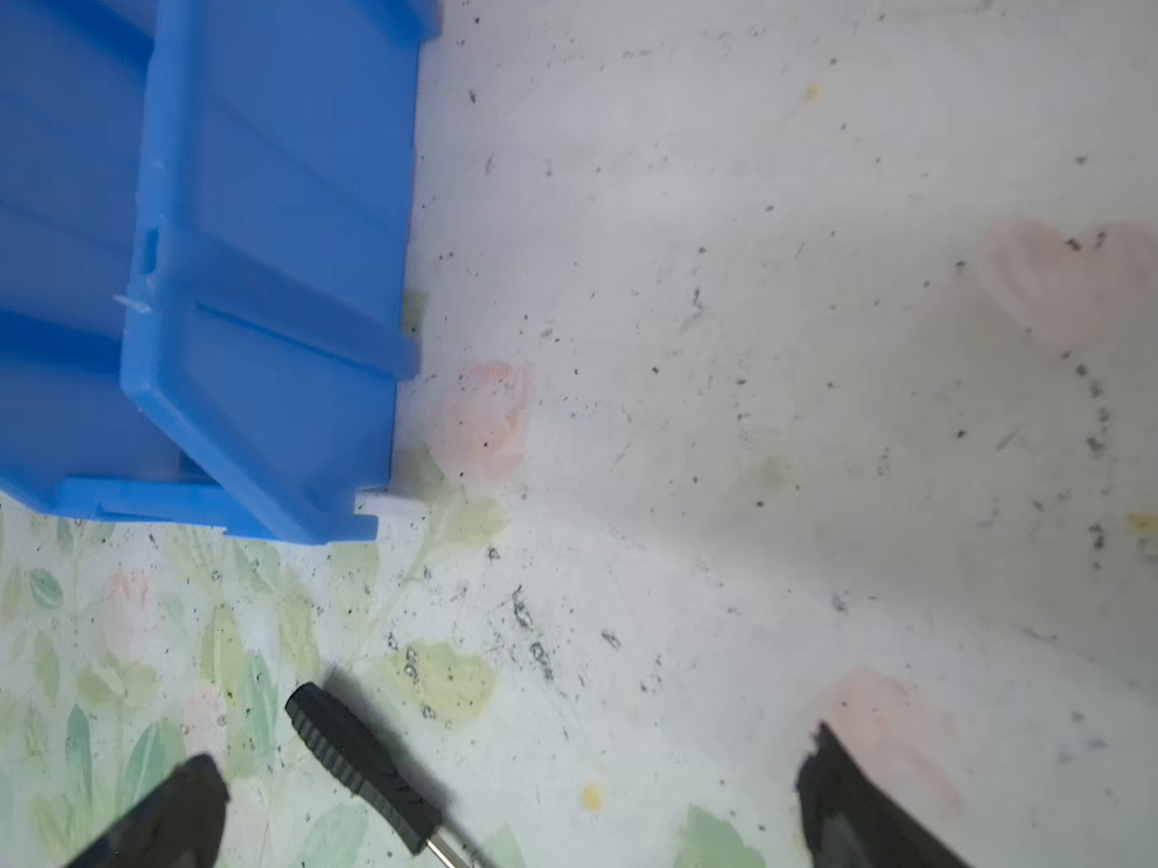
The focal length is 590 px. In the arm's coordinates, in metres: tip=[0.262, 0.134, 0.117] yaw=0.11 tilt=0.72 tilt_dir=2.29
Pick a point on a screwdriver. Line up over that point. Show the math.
Screwdriver: pixel (332, 732)
Spot straight below the gripper: (656, 646)
Error right in the image ~ -0.120 m
Error up in the image ~ -0.037 m
Image right, in the arm's axes = (cos(yaw), sin(yaw)) = (cos(0.11), sin(0.11)) = (0.994, 0.110)
Image up, in the arm's axes = (-sin(yaw), cos(yaw)) = (-0.110, 0.994)
Move = error right * image right + error up * image up = -0.120 * (0.994, 0.110) + (-0.037) * (-0.110, 0.994) = (-0.115, -0.050) m
New position = tip + move = (0.262, 0.134) + (-0.115, -0.050) = (0.147, 0.084) m
Length of the move = sqrt((-0.115)**2 + (-0.050)**2) = 0.125 m
Already lined up (within 0.02 m)? 0.125 >= 0.02, so no
